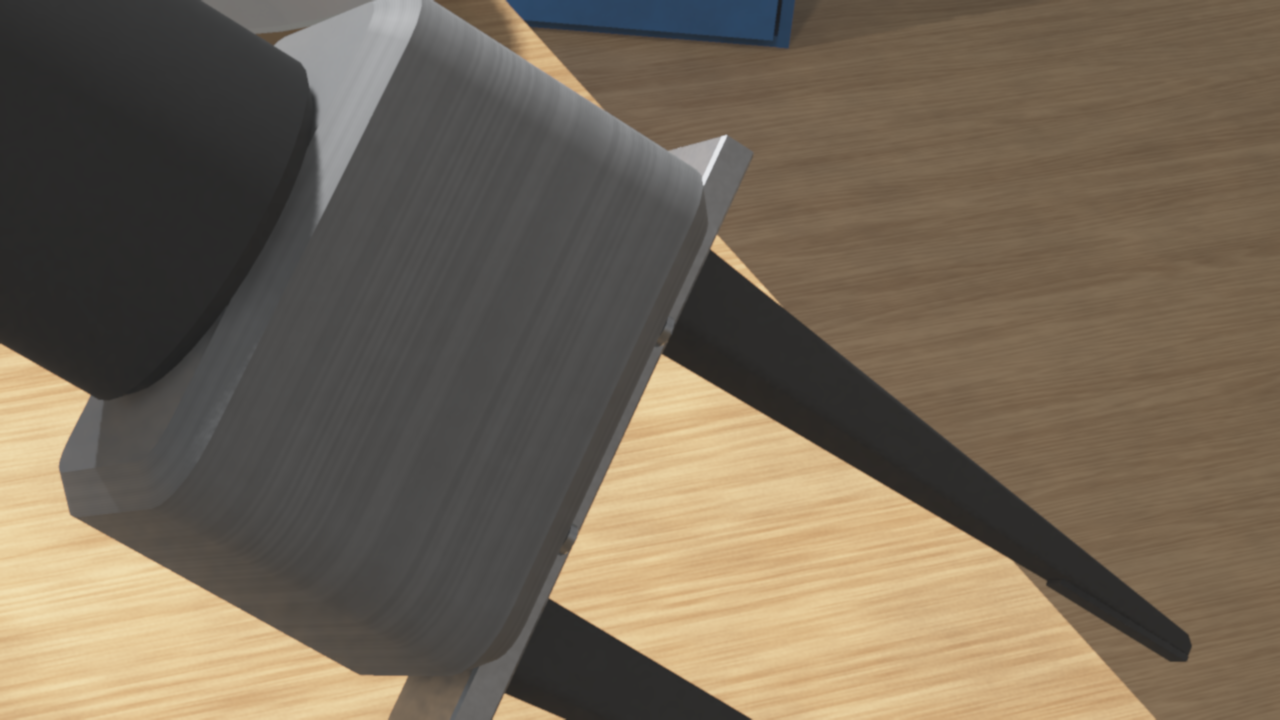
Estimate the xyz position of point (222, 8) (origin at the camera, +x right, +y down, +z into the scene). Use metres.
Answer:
(-0.120, -0.101, 1.059)

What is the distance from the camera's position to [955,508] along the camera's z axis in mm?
571

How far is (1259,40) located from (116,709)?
2.464 metres

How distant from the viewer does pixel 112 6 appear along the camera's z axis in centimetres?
49.3

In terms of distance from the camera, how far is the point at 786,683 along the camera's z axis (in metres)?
0.818

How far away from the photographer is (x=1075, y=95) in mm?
3022

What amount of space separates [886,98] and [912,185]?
14.2cm

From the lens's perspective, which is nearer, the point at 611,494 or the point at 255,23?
the point at 611,494

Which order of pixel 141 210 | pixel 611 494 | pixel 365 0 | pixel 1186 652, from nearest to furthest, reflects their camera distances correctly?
pixel 141 210, pixel 1186 652, pixel 611 494, pixel 365 0

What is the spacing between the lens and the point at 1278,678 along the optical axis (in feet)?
7.739

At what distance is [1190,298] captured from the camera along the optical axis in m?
2.759

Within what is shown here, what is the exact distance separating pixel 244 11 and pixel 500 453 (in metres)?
0.567

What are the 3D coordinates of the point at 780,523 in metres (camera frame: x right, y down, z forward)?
(0.033, 0.039, 0.871)

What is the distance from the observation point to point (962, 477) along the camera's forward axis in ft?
1.868

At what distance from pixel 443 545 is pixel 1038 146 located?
8.091ft

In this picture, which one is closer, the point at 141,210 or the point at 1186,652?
the point at 141,210

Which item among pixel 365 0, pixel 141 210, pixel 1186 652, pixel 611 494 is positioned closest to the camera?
pixel 141 210

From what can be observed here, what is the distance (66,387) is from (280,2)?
0.685 feet

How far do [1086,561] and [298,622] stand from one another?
0.430 ft

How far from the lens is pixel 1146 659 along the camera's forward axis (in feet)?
7.751

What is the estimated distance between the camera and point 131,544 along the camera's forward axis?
528mm

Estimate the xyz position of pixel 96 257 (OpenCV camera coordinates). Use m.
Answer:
(-0.073, -0.014, 0.491)
